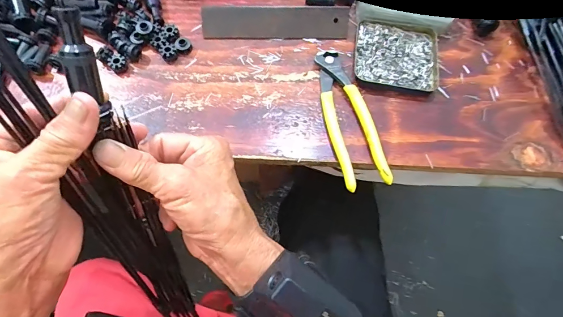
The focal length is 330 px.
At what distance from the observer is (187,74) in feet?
1.246

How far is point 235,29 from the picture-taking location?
0.399m

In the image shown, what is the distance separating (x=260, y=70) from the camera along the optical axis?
384 mm

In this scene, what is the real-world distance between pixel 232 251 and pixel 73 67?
0.151m

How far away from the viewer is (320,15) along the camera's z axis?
0.395m

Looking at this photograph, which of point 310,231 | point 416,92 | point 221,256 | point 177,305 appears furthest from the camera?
point 310,231

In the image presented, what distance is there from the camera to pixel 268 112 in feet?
1.183

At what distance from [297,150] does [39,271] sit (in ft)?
0.770

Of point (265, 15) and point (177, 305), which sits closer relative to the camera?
point (177, 305)

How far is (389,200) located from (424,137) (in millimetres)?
714

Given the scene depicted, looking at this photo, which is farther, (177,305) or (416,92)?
(416,92)

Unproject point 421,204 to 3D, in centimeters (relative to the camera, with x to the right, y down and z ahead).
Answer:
(41.6, 13.5, 97.0)

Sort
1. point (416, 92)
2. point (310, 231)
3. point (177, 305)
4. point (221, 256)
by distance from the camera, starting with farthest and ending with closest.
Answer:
point (310, 231)
point (416, 92)
point (177, 305)
point (221, 256)

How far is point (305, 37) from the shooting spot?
0.403m

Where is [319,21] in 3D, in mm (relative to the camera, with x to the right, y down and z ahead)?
(47, -167, 397)

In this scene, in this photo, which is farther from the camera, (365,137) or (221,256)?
(365,137)

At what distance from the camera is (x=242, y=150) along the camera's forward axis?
1.122 ft

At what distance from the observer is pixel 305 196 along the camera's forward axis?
20.06 inches

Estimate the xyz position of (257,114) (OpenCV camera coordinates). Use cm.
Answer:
(-2.7, -4.9, 36.0)

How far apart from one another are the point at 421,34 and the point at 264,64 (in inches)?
7.77

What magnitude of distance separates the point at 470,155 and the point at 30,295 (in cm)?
39.0

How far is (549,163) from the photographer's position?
343 millimetres

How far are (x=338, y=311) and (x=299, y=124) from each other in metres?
0.204
